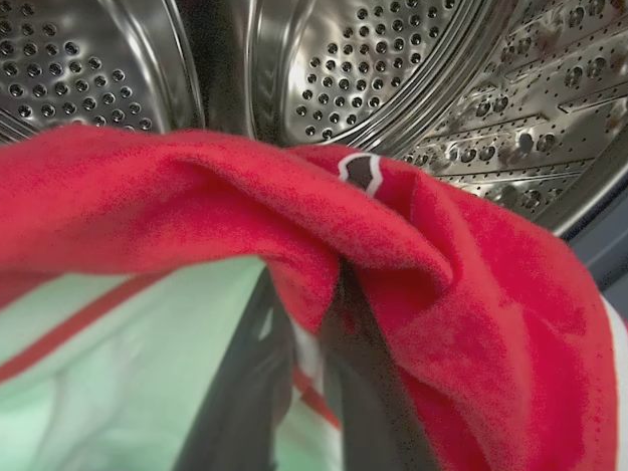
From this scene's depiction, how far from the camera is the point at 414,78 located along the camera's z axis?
43.4 cm

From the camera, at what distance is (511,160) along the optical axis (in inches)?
14.03

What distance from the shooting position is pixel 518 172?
348mm

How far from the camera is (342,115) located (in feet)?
1.462

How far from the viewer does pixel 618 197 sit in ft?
0.582

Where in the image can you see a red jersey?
[80, 218]

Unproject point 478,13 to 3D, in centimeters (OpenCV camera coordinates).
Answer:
(14.0, -19.0, 39.9)

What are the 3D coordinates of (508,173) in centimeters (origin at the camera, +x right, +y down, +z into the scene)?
(14.2, -4.6, 35.5)

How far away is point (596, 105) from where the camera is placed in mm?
310

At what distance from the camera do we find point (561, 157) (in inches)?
12.67

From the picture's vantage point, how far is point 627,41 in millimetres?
293
